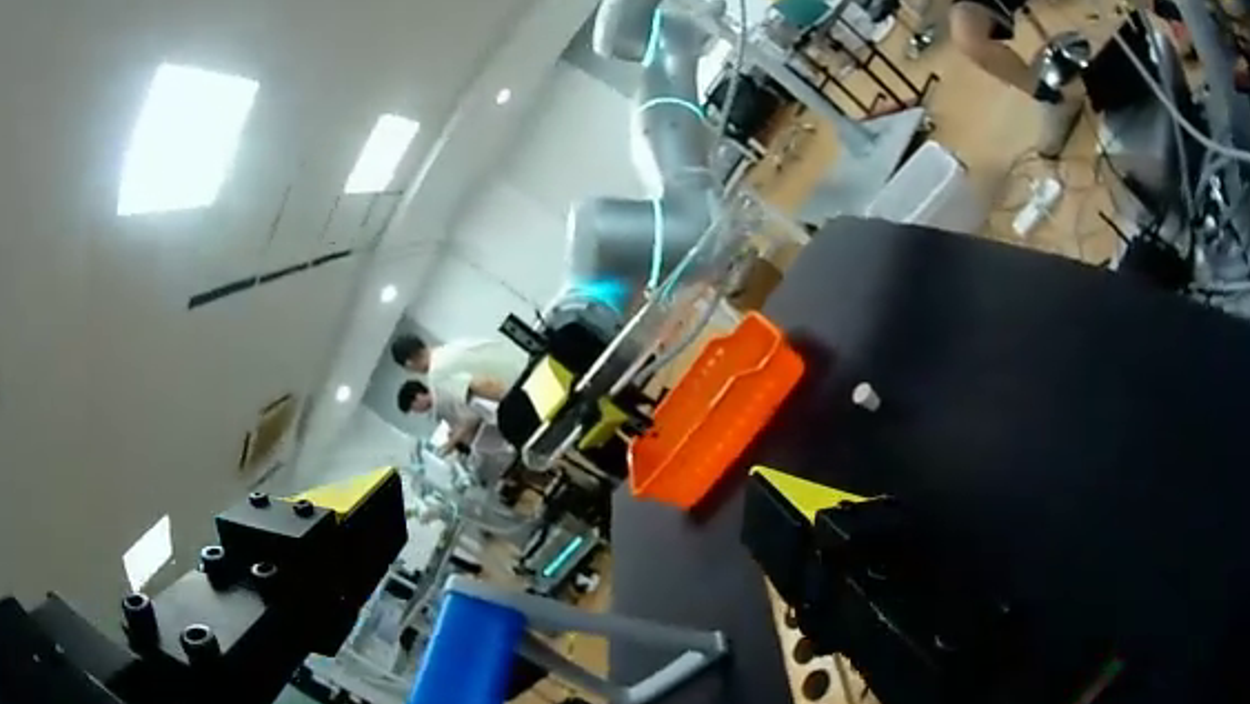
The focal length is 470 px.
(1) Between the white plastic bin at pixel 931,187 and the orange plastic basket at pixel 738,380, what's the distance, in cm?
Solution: About 149 cm.
